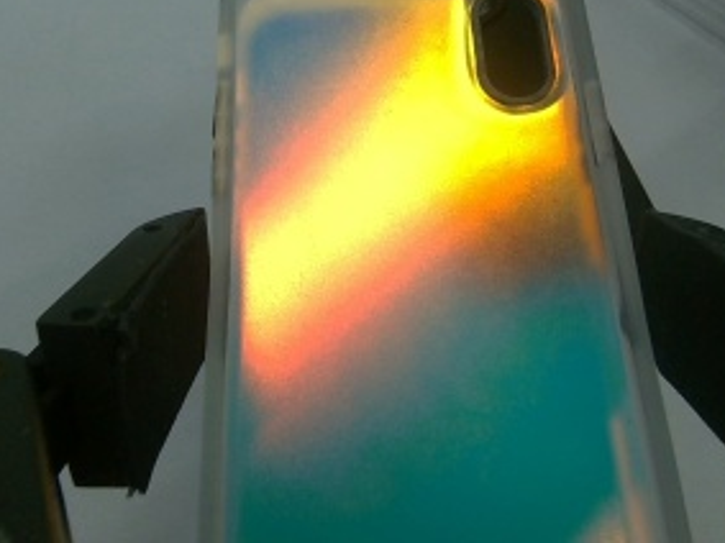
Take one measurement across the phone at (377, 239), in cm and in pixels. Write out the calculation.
Actual size ~ 6.4 cm
Edge pixels: (213, 239), (626, 239)
Size in the image = 626 - 213 = 413 px
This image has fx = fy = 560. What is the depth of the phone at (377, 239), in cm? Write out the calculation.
Depth = focal length * actual size / size in the image = 560 * 6.4 / 413 = 8.7 cm
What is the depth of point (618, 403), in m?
0.079
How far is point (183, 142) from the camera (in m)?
0.201
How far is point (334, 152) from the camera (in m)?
0.091
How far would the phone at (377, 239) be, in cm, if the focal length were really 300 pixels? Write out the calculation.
Depth = focal length * actual size / size in the image = 300 * 6.4 / 413 = 4.6 cm
